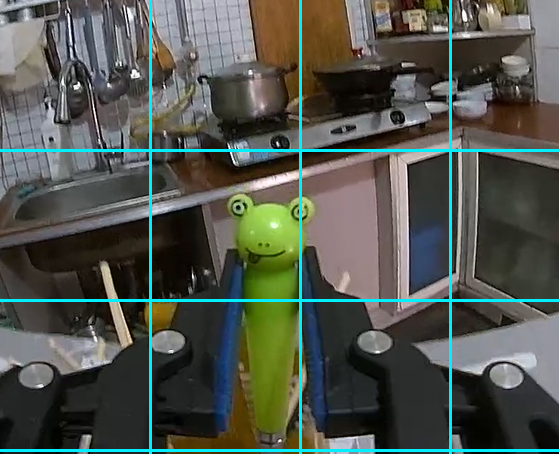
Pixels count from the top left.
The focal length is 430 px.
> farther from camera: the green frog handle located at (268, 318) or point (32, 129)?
point (32, 129)
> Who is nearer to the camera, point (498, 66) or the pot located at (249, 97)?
the pot located at (249, 97)
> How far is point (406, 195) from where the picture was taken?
4.4 ft
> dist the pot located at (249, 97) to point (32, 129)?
2.6 ft
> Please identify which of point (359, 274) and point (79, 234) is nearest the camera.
point (79, 234)
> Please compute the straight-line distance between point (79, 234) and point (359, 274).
2.9 ft
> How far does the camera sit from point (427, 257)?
4.9 ft
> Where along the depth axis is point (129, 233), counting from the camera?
3.7 ft
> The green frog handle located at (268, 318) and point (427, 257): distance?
4.9 ft
